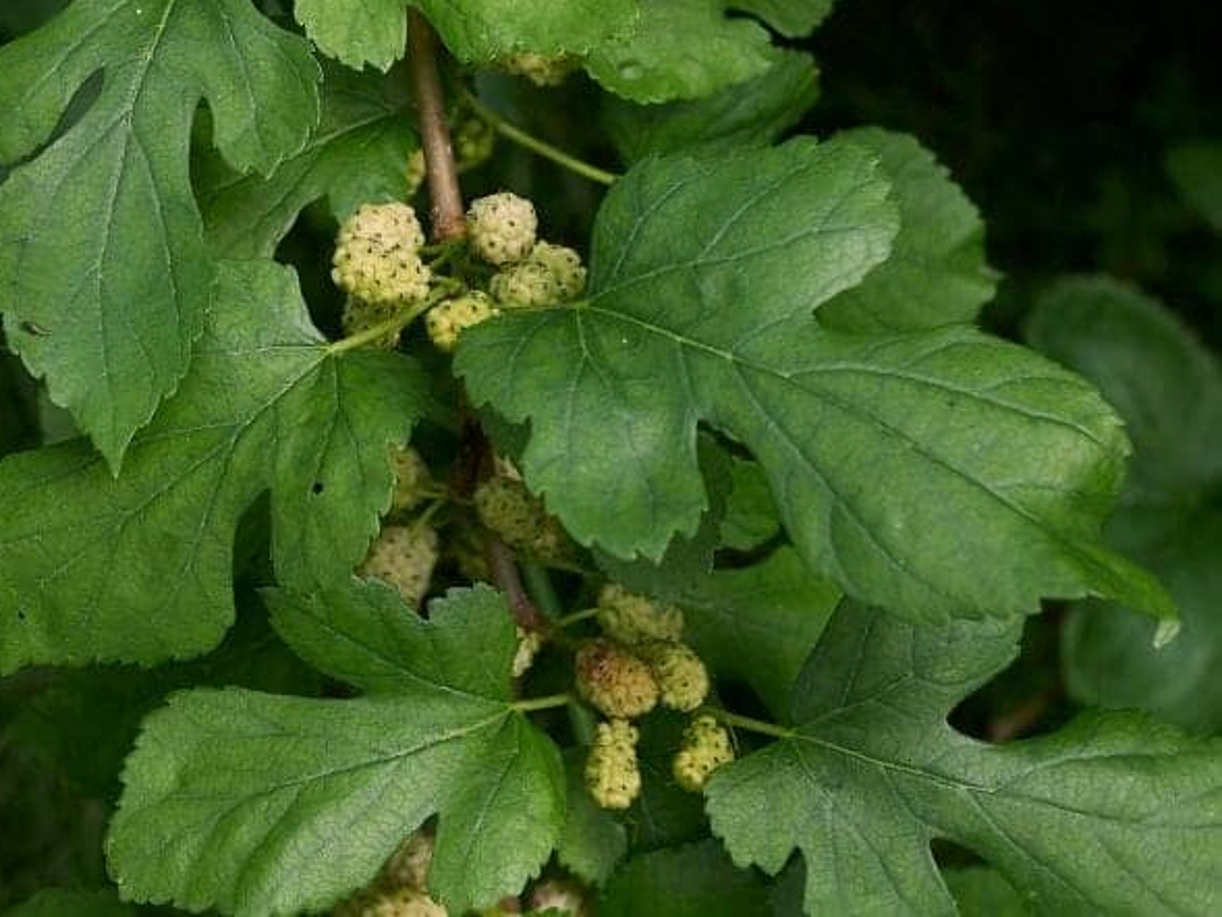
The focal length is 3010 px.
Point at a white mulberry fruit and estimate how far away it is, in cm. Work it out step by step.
Location: (382, 256)
Edge pixels: (370, 204), (391, 303)
Size in the image = sqrt((391 - 370)^2 + (303 - 204)^2) = 101 px
Real size: about 1.5 cm
Depth = focal length * real size / size in the image = 3010 * 1.5 / 101 = 44.7 cm
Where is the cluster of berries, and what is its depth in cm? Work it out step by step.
Location: (407, 274)
Edge pixels: (330, 274), (581, 262)
Size in the image = sqrt((581 - 330)^2 + (274 - 262)^2) = 251 px
Real size: about 3.8 cm
Depth = focal length * real size / size in the image = 3010 * 3.8 / 251 = 45.6 cm
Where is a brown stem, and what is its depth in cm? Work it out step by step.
Location: (434, 131)
Edge pixels: (413, 9), (449, 239)
Size in the image = sqrt((449 - 413)^2 + (239 - 9)^2) = 233 px
Real size: about 3.7 cm
Depth = focal length * real size / size in the image = 3010 * 3.7 / 233 = 47.8 cm
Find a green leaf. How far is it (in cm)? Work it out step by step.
Location: (806, 395)
Edge pixels: (507, 314), (1167, 600)
Size in the image = sqrt((1167 - 507)^2 + (600 - 314)^2) = 719 px
Real size: about 10.0 cm
Depth = focal length * real size / size in the image = 3010 * 10.0 / 719 = 41.9 cm
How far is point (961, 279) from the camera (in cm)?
50.8
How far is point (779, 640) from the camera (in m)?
0.49
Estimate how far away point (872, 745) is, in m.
0.45
